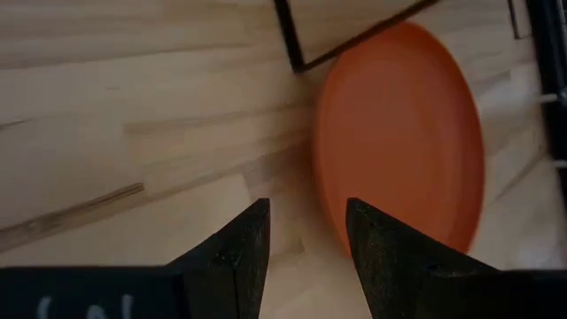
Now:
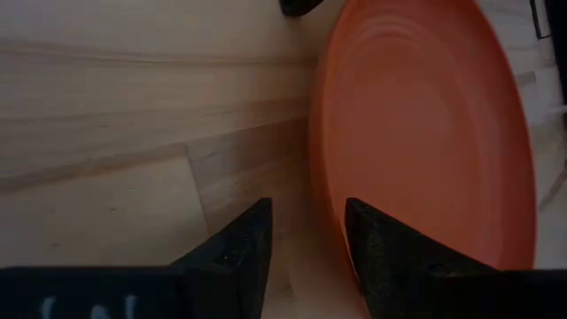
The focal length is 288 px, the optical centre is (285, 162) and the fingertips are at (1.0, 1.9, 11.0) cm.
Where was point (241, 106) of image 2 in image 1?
[266, 138]
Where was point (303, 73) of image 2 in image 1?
[306, 110]
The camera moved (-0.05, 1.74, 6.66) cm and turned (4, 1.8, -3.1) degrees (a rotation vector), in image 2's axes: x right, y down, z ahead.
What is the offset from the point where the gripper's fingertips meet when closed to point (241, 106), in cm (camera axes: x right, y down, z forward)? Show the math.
Same point in image 1: (266, 138)
Lens distortion: small
Corrected for the turn = (266, 138) rotated by (-4, -1.8, 3.1) degrees = (258, 157)
Disparity in y = 157 - 106 = 51 px
Pixels from centre = 157 - 162 = -5 px
Depth = (focal length * move down - pixels from centre * move ahead) / disparity = (288 * 1.74 - (-5) * 6.66) / 51 = (501.12 - (-33.3)) / 51 = 534.42 / 51 = 10.5 cm
Right of the camera = (x - centre x) * depth / focal length = (241 - 285) * 10.5 / 288 = -1.6 cm
Down from the camera = (y - centre y) * depth / focal length = (106 - 162) * 10.5 / 288 = -2.0 cm
From the fingertips = (right, down, depth) - fingertips = (-1.6, -2.0, 10.5) - (1.0, 1.9, 11.0) = (-2.6, -3.9, -0.5) cm
Between the fingers? no
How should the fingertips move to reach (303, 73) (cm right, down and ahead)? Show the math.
Same point in image 1: (306, 110)
Lens distortion: small
Corrected for the turn = (306, 110) rotated by (-4, -1.8, 3.1) degrees = (299, 132)
Disparity in y = 132 - 73 = 59 px
Pixels from centre = 132 - 162 = -30 px
Depth = (focal length * move down - pixels from centre * move ahead) / disparity = (288 * 1.74 - (-30) * 6.66) / 59 = (501.12 - (-199.8)) / 59 = 700.92 / 59 = 11.9 cm
Right of the camera = (x - centre x) * depth / focal length = (303 - 285) * 11.9 / 288 = 0.7 cm
Down from the camera = (y - centre y) * depth / focal length = (73 - 162) * 11.9 / 288 = -3.7 cm
From the fingertips = (right, down, depth) - fingertips = (0.7, -3.7, 11.9) - (1.0, 1.9, 11.0) = (-0.3, -5.6, 0.9) cm
Between the fingers? no
